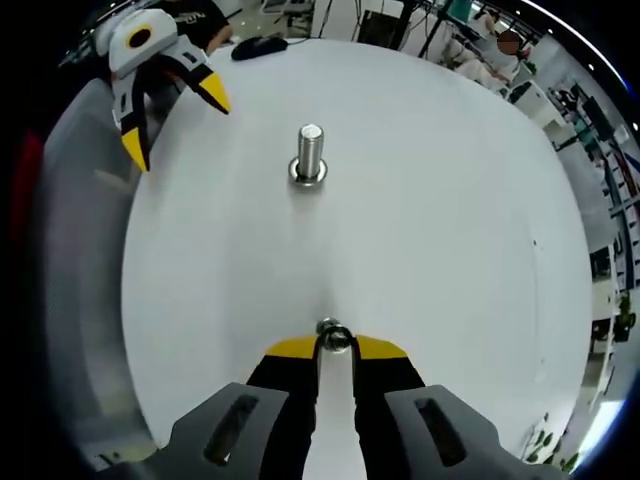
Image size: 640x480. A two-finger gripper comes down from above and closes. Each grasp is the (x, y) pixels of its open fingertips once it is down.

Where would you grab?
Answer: [[285, 155], [333, 158]]

